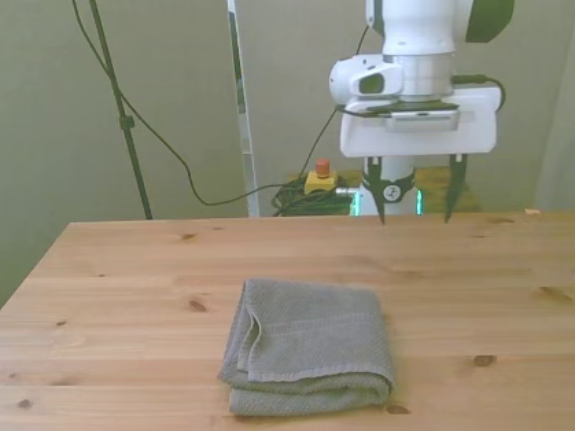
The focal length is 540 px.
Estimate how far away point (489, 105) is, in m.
0.67
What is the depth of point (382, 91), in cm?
65.8
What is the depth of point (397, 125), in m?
0.69
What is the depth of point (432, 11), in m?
0.61
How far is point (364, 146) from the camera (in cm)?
70.4
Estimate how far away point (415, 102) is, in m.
0.66
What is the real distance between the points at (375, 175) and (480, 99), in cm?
16.0
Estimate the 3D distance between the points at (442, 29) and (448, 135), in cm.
12.7
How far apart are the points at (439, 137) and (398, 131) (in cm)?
5.3
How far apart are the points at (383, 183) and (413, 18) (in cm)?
20.7
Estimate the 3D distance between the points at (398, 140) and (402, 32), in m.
0.13
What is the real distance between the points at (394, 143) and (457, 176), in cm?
9.7
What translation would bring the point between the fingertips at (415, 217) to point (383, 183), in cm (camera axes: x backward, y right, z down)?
2.8, -4.8, -4.4
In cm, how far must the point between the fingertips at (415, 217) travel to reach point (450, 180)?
7.2
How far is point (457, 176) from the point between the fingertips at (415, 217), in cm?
8.2
